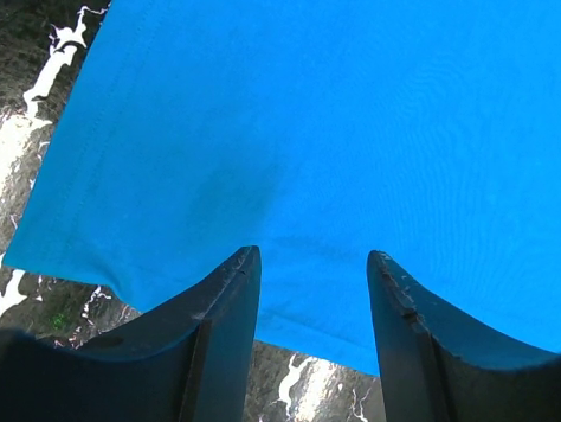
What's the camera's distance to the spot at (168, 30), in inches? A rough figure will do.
In this image, the depth of the spot at (168, 30) is roughly 8 inches.
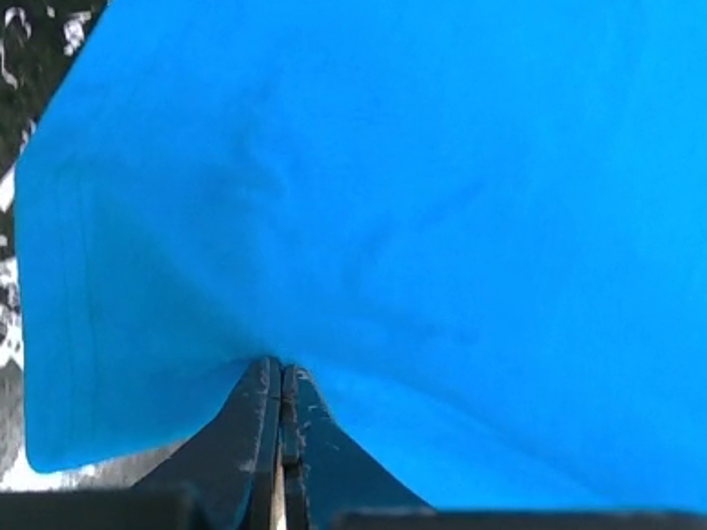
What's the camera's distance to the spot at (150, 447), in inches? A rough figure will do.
In this image, the depth of the spot at (150, 447) is roughly 9 inches.
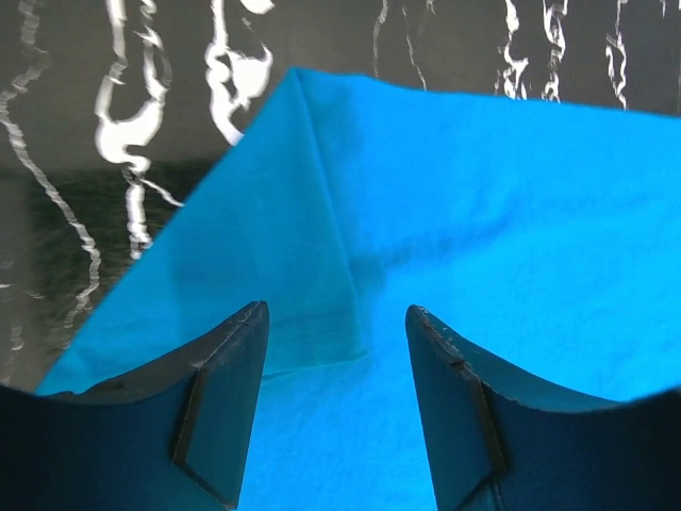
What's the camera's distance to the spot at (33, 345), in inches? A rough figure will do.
In this image, the depth of the spot at (33, 345) is roughly 6 inches.
